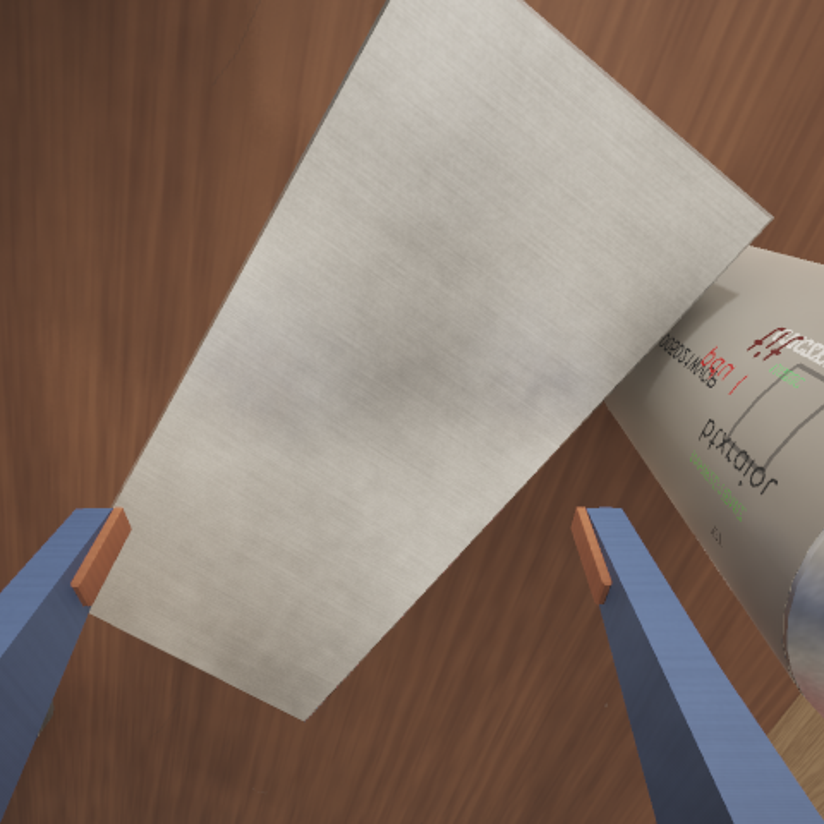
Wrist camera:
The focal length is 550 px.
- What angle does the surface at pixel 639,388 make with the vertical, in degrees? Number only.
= 0
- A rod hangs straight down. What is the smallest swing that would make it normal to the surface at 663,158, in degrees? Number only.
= 0
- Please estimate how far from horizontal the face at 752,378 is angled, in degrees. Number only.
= 90
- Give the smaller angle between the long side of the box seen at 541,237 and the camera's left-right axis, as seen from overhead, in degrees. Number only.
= 55
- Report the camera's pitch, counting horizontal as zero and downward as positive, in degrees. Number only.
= 66
